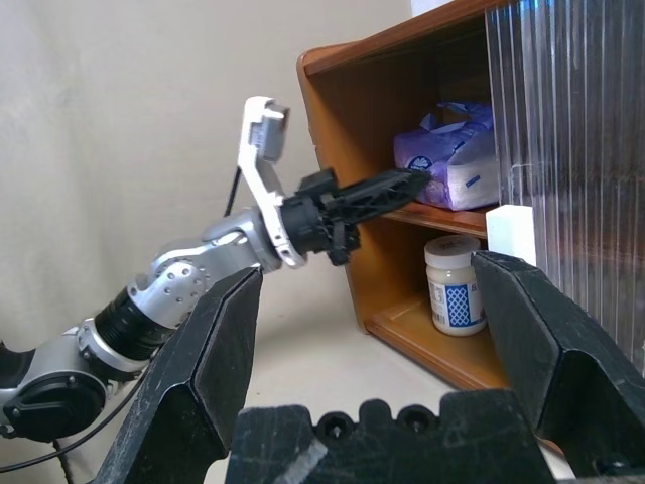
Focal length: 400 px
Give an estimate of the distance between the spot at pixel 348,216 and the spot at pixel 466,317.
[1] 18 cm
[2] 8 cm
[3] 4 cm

[1] 18 cm

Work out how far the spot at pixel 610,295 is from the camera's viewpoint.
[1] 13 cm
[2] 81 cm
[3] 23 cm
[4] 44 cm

[3] 23 cm

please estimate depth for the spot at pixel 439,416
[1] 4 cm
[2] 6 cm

[2] 6 cm

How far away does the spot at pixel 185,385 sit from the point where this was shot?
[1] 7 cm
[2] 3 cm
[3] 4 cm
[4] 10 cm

[1] 7 cm

